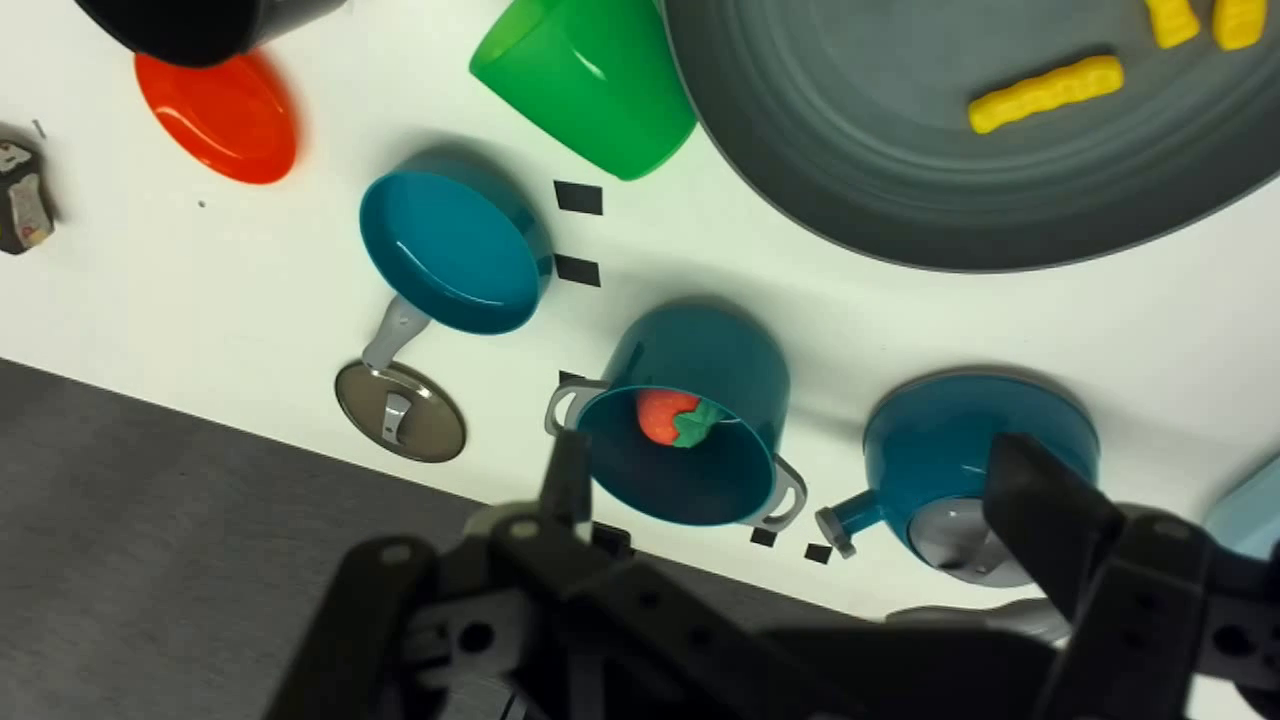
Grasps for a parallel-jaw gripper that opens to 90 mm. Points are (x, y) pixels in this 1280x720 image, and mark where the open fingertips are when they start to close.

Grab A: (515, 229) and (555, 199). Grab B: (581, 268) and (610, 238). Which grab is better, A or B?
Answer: A

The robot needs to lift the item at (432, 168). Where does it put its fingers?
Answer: [[469, 199], [528, 156]]

